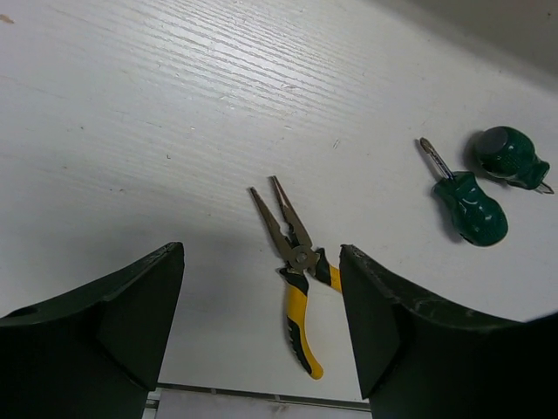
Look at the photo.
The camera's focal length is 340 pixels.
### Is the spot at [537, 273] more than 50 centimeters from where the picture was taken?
no

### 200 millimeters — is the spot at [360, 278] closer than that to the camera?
yes

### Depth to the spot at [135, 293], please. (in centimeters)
~10.0 centimeters

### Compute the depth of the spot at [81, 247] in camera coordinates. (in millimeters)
~214 millimeters

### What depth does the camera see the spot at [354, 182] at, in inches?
~9.7 inches

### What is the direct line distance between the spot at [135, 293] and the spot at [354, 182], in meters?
~0.183 meters

